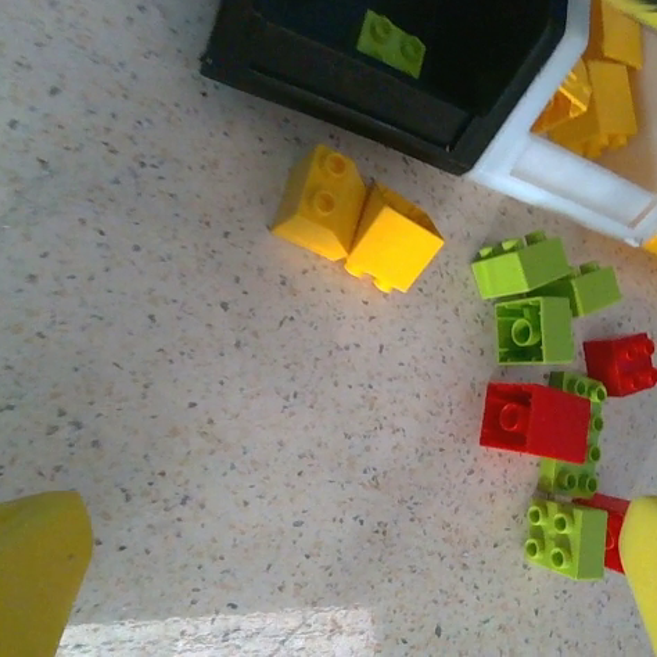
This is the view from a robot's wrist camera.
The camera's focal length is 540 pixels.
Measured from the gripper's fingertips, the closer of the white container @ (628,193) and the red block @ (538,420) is the red block.
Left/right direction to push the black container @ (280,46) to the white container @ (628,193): right.
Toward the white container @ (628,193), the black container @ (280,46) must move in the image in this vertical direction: down.
